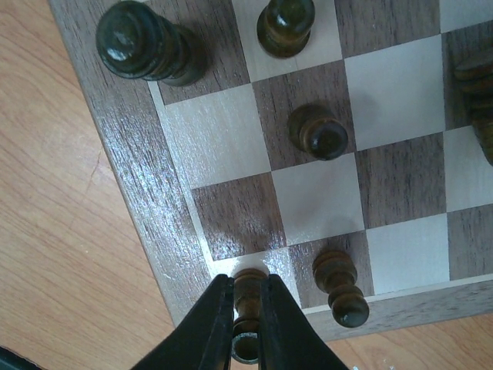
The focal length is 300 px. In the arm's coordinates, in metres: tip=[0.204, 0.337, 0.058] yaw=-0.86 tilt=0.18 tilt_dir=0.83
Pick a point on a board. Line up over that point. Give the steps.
Board: pixel (131, 185)
Where the gripper would land: (252, 250)
Error right in the image ≈ -0.044 m
Error up in the image ≈ 0.027 m
Image right, in the arm's axes = (cos(yaw), sin(yaw)) = (cos(-0.86), sin(-0.86)) = (0.652, -0.758)
Image up, in the arm's axes = (-sin(yaw), cos(yaw)) = (0.758, 0.652)
Move = error right × image right + error up × image up = -0.044 × (0.652, -0.758) + 0.027 × (0.758, 0.652) = (-0.008, 0.051) m
New position = tip + move = (0.204, 0.337) + (-0.008, 0.051) = (0.196, 0.388) m
Distance to move = √((-0.008)² + 0.051²) = 0.052 m
Lined up to begin with (within 0.02 m)? 0.052 ≥ 0.02, so no
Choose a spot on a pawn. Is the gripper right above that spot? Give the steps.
Pawn: pixel (320, 131)
Where the gripper would land: (252, 250)
Error right in the image ≈ 0.018 m
Error up in the image ≈ 0.049 m
Image right, in the arm's axes = (cos(yaw), sin(yaw)) = (cos(-0.86), sin(-0.86)) = (0.652, -0.758)
Image up, in the arm's axes = (-sin(yaw), cos(yaw)) = (0.758, 0.652)
Move = error right × image right + error up × image up = 0.018 × (0.652, -0.758) + 0.049 × (0.758, 0.652) = (0.049, 0.018) m
New position = tip + move = (0.204, 0.337) + (0.049, 0.018) = (0.253, 0.355) m
Distance to move = √(0.049² + 0.018²) = 0.052 m
Lined up (within 0.02 m)? 0.052 ≥ 0.02, so no
